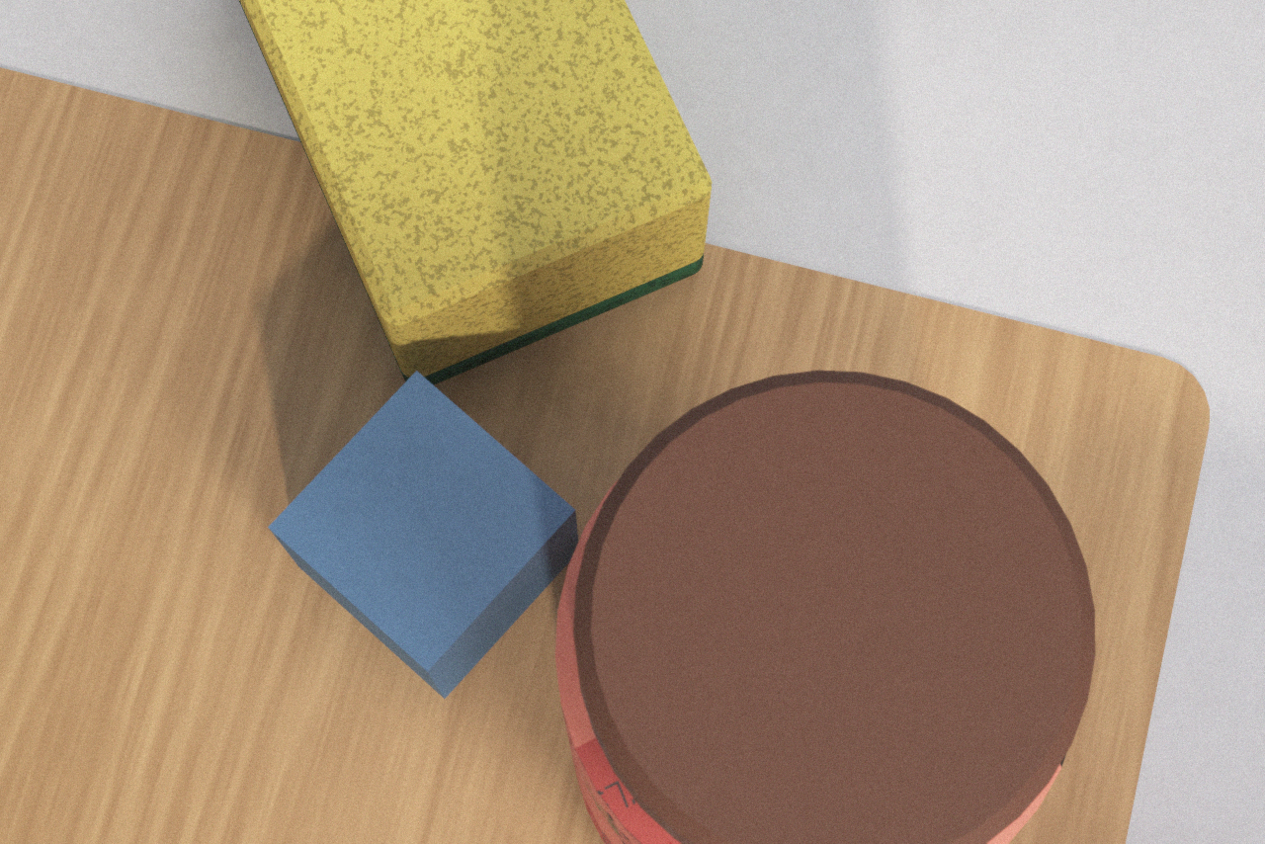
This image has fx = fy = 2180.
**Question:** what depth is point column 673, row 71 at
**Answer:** Around 0.388 metres.

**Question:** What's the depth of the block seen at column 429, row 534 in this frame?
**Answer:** 0.332 metres from the camera.

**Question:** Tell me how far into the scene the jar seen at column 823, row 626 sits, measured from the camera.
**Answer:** Looks like 0.239 metres.

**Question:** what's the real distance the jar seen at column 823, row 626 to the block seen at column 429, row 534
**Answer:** It's about 0.107 metres.

